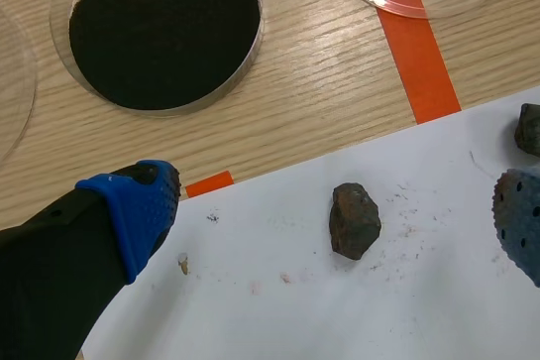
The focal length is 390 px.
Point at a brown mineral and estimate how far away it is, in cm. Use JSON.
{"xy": [356, 220], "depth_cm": 13.9}
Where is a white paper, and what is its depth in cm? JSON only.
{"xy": [369, 348], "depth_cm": 15.7}
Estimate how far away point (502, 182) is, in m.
0.10
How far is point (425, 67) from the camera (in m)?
0.17
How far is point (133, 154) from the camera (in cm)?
16.3
